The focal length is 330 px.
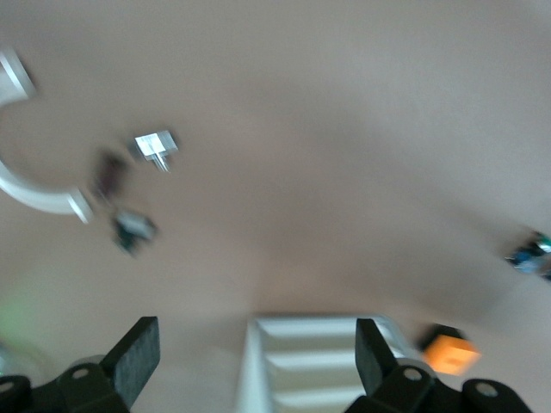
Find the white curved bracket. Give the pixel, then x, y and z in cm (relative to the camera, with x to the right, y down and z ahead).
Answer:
[26, 184], at (-33.8, -3.4, 44.3)

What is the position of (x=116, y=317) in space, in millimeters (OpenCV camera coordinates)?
(-290, 192, 596)

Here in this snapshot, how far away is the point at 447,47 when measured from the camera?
431mm

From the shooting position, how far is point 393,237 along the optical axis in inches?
23.20

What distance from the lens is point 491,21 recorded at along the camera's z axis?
42.2cm

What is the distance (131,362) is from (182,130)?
0.364 metres

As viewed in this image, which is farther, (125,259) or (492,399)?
(125,259)

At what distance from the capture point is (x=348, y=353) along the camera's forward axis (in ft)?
1.975

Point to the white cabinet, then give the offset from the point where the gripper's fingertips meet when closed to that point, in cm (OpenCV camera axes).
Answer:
[297,366], offset (4.5, 21.6, 42.9)

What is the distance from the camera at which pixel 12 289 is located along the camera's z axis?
21.04 inches

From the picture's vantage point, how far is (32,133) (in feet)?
1.364

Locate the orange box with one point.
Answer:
(449, 353)

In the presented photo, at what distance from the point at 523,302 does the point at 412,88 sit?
0.603 meters

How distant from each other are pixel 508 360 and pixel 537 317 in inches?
6.66

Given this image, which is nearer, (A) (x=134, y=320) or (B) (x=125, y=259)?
(B) (x=125, y=259)

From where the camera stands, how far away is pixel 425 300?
692 millimetres

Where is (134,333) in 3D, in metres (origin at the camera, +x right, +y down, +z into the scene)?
(-0.057, 0.049, 0.132)

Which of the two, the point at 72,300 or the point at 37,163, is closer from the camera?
the point at 37,163

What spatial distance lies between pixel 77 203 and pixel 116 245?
3.58 inches

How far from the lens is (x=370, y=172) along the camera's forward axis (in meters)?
0.514
